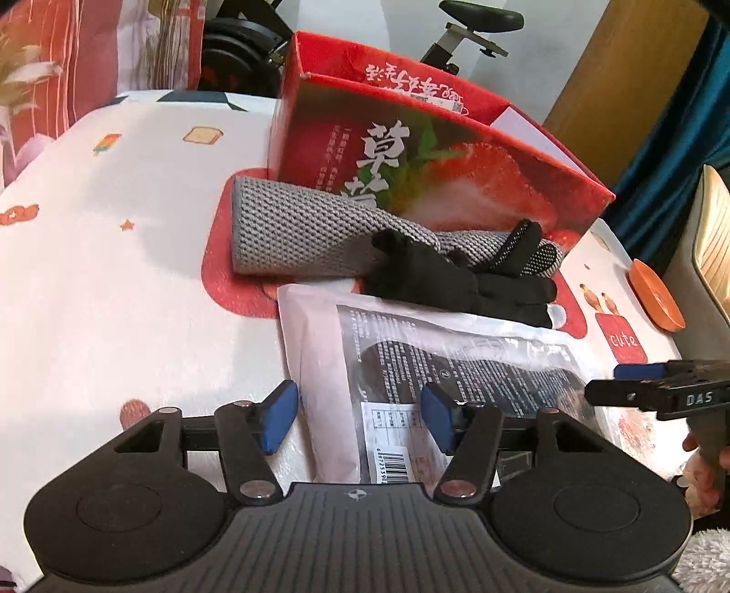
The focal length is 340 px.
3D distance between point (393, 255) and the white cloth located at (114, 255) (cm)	19
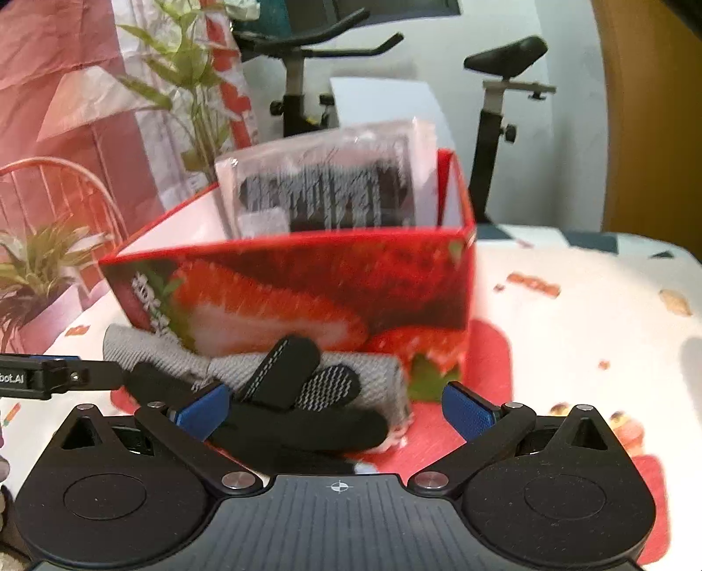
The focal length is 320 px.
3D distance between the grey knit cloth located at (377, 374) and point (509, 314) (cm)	17
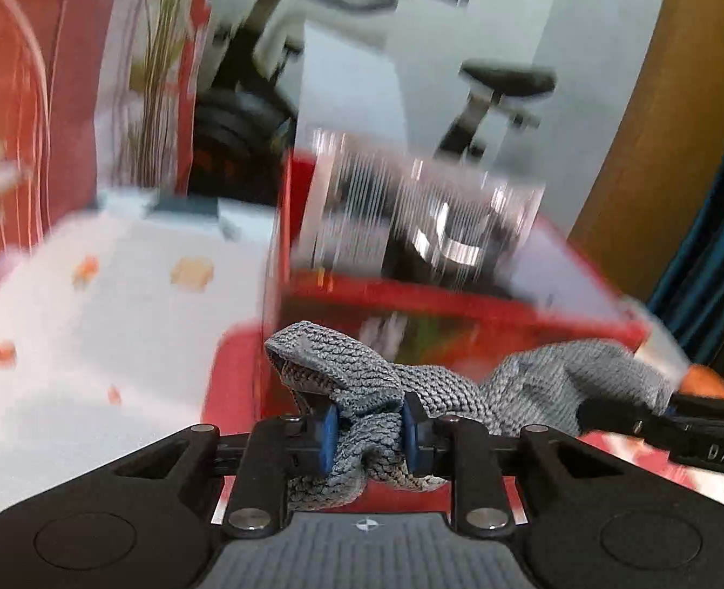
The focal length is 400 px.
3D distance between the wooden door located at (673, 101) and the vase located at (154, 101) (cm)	100
